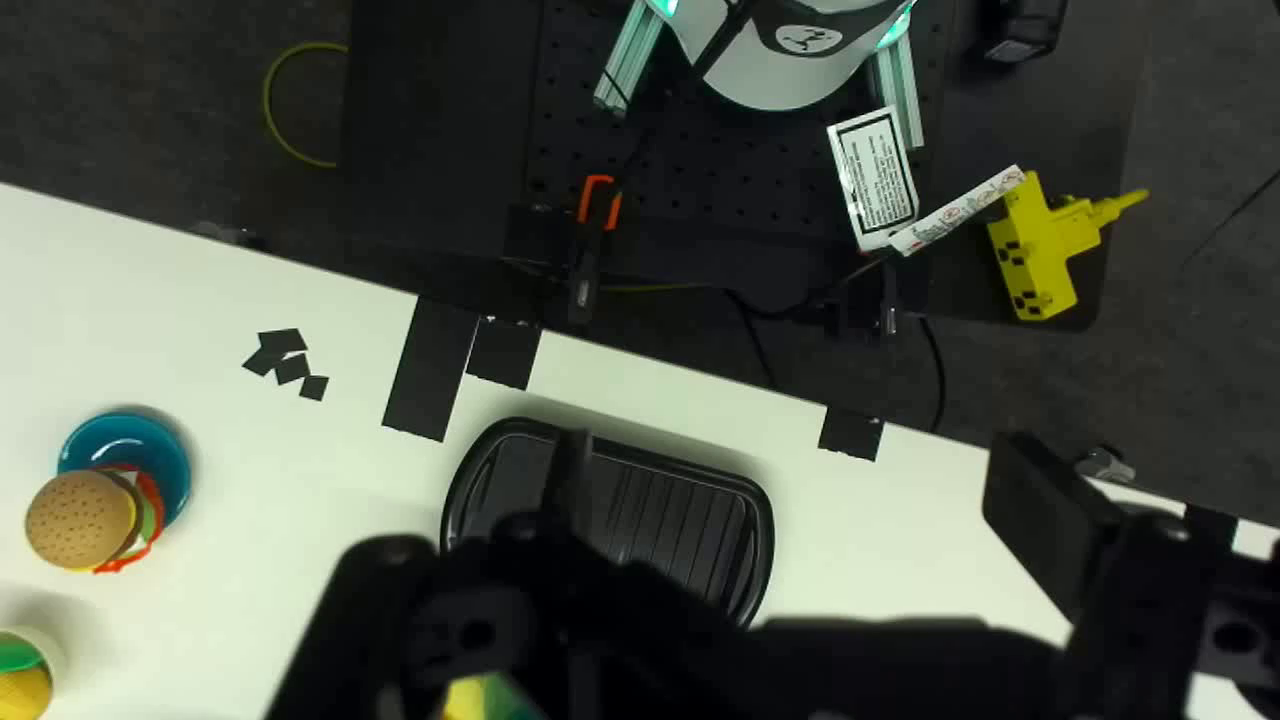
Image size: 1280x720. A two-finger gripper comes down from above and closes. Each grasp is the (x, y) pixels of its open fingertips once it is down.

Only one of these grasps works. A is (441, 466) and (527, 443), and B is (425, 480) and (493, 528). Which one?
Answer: B

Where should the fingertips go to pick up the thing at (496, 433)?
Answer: [[448, 428], [520, 480]]

